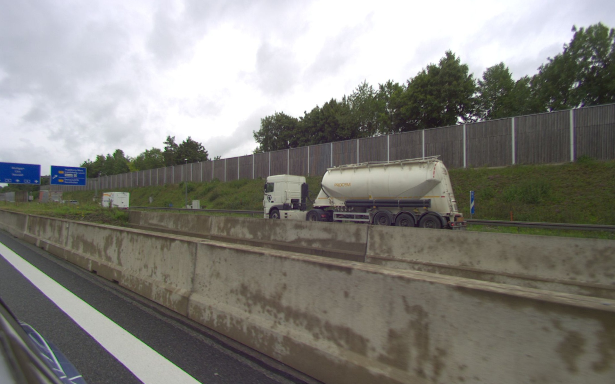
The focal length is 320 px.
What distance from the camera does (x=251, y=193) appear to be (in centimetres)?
4519

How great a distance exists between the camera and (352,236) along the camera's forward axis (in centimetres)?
718

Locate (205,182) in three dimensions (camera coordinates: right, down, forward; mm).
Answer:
(-18822, -1649, 61787)

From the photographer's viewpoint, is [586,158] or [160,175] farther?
[160,175]

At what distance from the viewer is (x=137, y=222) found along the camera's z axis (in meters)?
15.0

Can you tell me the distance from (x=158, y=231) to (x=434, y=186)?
12860 millimetres

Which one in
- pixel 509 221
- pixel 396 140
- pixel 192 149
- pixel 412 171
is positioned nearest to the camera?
pixel 412 171

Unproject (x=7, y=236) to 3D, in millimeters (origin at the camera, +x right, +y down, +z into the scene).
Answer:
(-12069, 1787, 13061)

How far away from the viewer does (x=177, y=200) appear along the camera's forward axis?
5692 cm

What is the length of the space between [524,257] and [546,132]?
92.1 ft

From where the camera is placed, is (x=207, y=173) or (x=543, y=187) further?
(x=207, y=173)

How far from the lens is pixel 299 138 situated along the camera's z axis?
48027mm

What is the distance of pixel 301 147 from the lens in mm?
46641

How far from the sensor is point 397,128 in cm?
3702

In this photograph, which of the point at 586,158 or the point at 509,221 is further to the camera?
the point at 586,158

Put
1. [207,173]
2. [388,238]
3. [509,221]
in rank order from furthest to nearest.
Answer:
[207,173]
[509,221]
[388,238]

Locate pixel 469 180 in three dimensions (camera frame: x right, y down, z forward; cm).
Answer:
(789, -46, 1510)

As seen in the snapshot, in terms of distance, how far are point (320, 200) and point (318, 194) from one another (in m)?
0.49

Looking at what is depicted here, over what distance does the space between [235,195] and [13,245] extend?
121 ft

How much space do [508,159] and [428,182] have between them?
1767 cm

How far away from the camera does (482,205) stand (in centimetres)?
1486

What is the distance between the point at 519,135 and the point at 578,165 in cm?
510

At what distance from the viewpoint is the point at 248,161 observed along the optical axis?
5317cm
